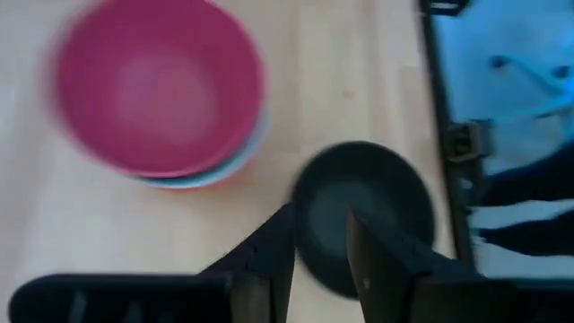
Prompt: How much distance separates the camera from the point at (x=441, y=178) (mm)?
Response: Depth: 401 millimetres.

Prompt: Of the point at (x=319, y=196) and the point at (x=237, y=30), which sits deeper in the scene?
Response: The point at (x=319, y=196) sits farther back.

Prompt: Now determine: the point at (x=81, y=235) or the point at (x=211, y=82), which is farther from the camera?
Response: That's the point at (x=81, y=235).

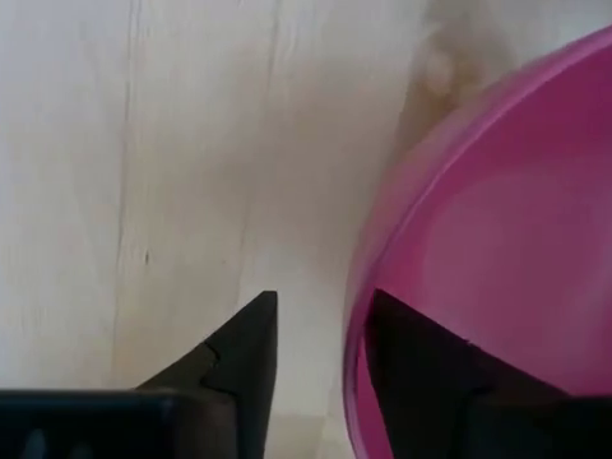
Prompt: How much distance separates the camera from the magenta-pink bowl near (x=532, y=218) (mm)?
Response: Depth: 154 millimetres.

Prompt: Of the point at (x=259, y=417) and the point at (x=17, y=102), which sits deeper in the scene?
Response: The point at (x=17, y=102) sits farther back.

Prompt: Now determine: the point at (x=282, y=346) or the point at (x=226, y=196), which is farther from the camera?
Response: That's the point at (x=282, y=346).

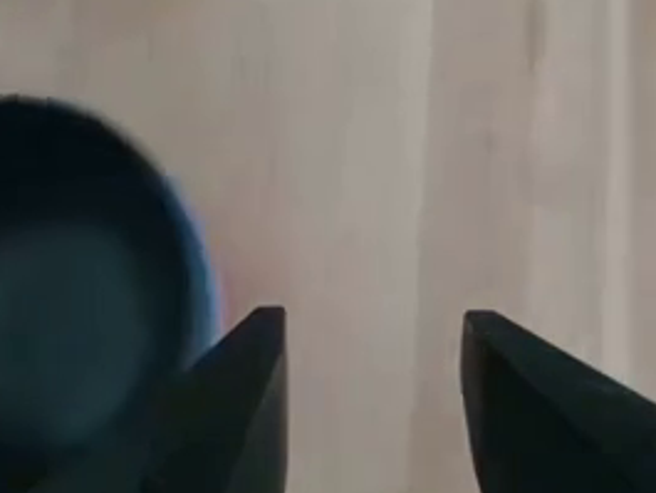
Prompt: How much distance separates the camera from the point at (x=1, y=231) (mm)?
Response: Depth: 309 millimetres.

